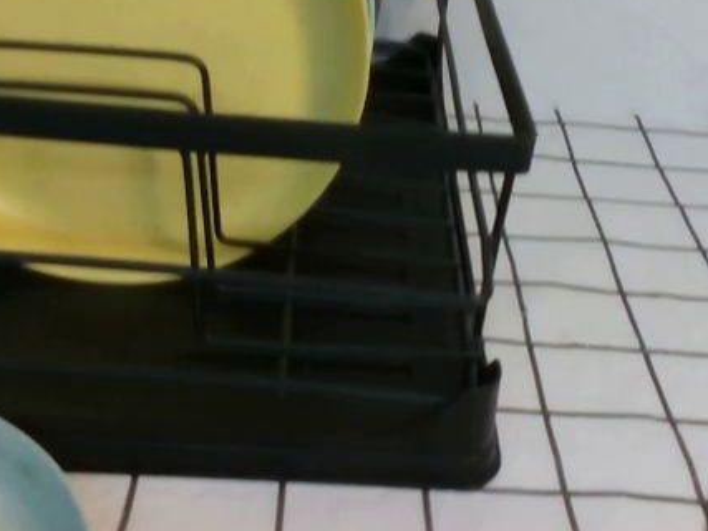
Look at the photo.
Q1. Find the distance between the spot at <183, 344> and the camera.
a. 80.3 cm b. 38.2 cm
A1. b.

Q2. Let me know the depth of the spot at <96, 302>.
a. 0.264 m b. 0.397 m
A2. b.

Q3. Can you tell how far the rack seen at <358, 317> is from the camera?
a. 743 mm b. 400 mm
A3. b.

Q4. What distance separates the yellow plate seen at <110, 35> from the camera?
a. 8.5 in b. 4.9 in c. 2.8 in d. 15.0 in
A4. d.

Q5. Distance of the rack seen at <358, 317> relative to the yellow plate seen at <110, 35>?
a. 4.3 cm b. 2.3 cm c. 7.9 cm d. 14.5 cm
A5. d.

